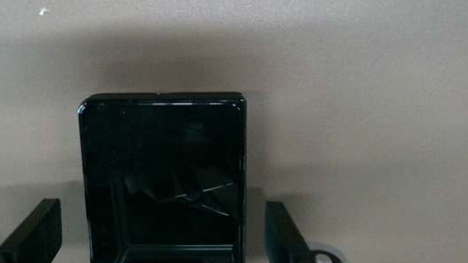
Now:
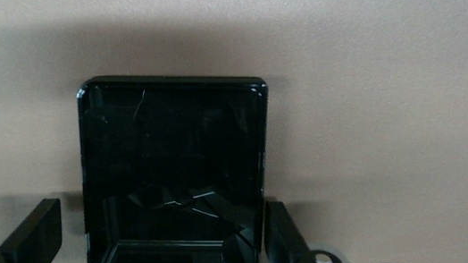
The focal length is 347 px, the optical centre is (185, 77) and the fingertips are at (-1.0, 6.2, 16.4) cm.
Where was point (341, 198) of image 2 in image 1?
[334, 192]
